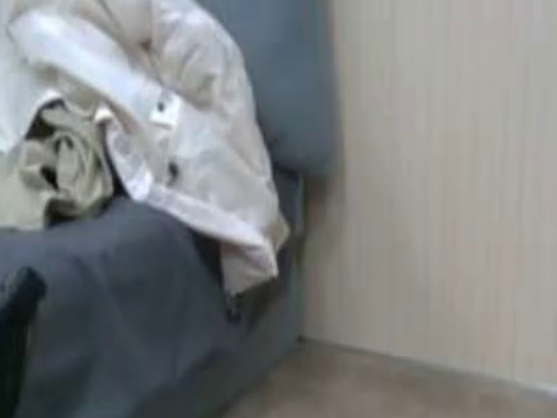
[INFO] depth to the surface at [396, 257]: 118 centimeters.
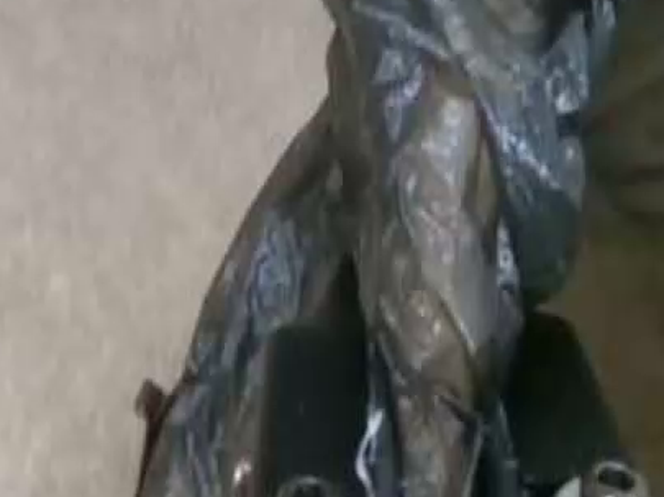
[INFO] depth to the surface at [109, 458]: 31 centimeters.
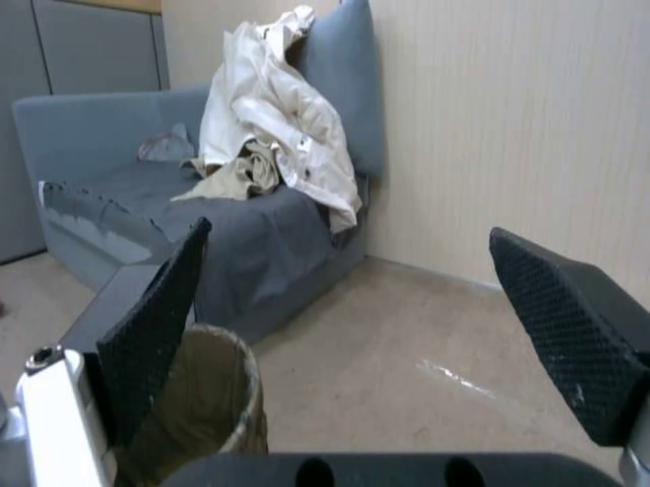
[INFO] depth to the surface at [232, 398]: 45 centimeters.
